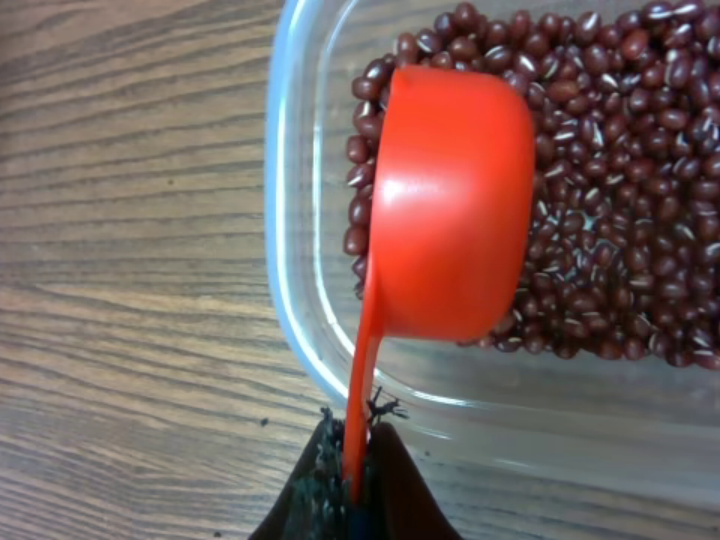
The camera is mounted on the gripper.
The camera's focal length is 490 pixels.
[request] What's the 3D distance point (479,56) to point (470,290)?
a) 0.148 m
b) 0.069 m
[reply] b
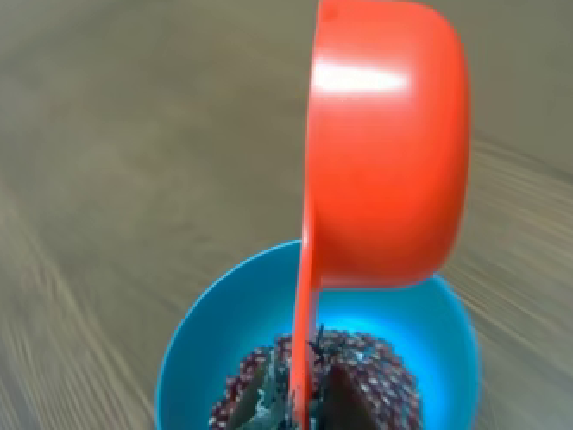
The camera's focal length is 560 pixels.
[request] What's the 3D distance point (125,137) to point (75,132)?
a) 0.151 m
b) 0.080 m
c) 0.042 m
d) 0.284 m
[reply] b
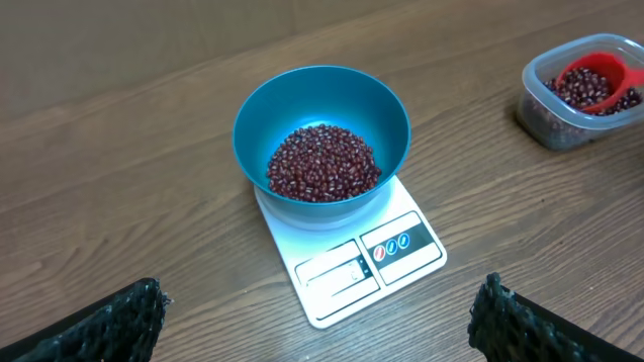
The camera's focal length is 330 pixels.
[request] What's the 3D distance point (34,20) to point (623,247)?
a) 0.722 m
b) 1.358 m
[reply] a
